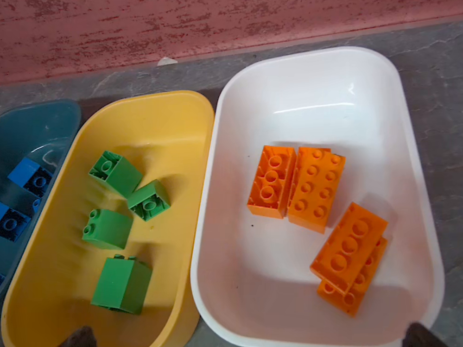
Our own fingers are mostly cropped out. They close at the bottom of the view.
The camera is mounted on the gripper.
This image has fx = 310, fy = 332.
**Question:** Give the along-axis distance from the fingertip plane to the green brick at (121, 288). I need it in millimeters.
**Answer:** ~137 mm.

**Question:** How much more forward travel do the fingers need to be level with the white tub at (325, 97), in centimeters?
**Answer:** ~26.8 cm.

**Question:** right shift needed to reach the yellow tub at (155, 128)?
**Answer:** No.

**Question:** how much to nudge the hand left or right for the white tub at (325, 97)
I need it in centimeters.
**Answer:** Right 9.1 cm.

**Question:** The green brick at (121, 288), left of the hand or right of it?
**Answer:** Left.

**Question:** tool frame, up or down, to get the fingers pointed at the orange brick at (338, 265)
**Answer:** Down.

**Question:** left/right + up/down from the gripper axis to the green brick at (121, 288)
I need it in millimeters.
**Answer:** Left 103 mm and down 121 mm.

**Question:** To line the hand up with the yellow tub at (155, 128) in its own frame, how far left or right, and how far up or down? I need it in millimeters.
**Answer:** Left 102 mm and down 42 mm.

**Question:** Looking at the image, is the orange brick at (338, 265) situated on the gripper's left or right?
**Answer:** Right.

